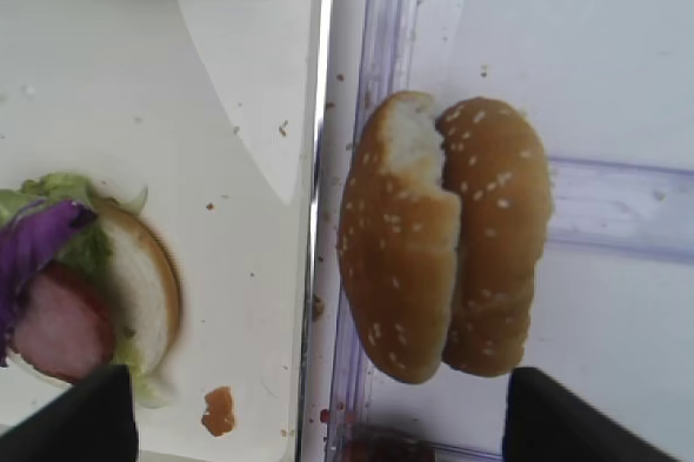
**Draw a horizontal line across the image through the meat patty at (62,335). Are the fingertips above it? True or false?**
false

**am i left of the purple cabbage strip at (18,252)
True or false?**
false

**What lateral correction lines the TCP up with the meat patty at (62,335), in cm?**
left 10.4 centimetres

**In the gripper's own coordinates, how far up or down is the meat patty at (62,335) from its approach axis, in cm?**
down 4.3 centimetres

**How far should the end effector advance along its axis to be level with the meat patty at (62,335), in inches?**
4.3 inches

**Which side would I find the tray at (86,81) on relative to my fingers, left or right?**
left

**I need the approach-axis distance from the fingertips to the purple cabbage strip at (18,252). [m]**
0.102 metres

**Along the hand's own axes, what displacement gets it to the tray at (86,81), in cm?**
left 9.3 centimetres; up 5.3 centimetres; forward 14.3 centimetres

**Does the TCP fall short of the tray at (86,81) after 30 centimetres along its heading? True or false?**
false

